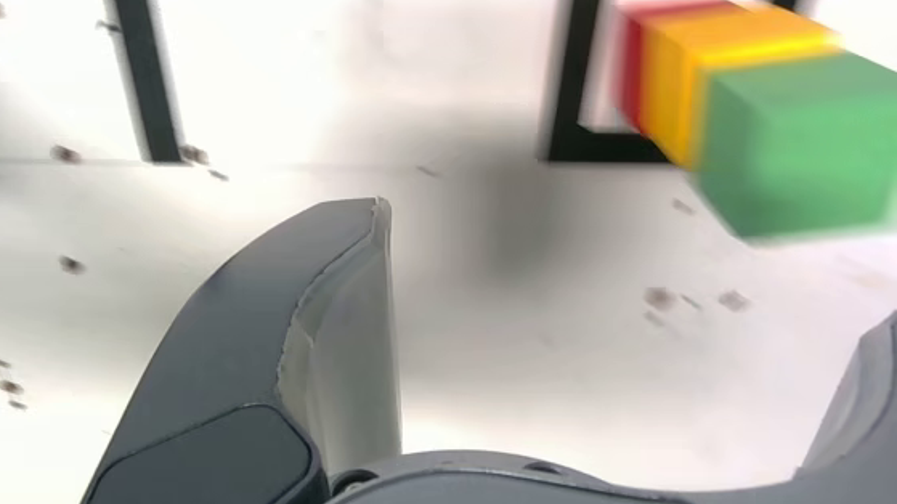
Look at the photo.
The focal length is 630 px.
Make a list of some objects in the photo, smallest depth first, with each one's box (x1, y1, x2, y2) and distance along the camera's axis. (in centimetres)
- green cube: [695, 53, 897, 238]; 16.0 cm
- yellow cube: [642, 5, 841, 169]; 20.1 cm

